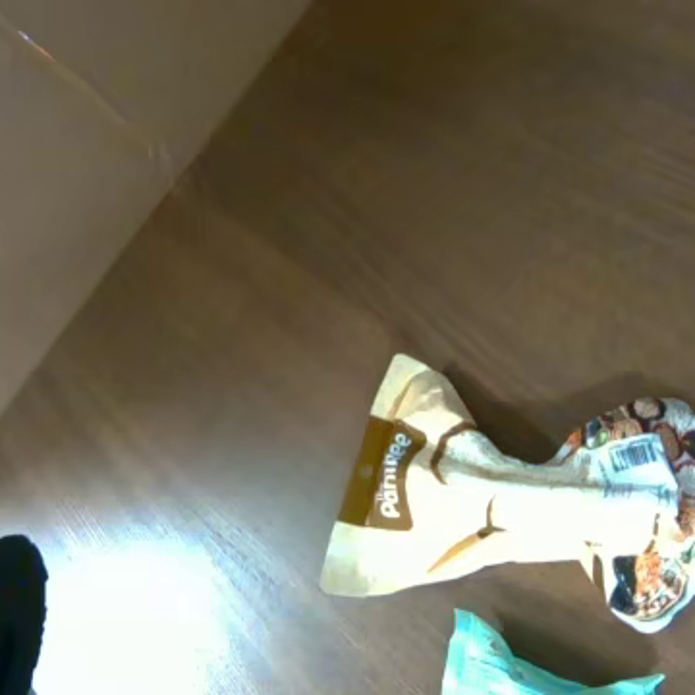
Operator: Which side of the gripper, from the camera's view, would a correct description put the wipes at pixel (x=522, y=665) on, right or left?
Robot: Right
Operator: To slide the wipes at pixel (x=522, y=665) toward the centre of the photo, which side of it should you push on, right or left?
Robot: Right
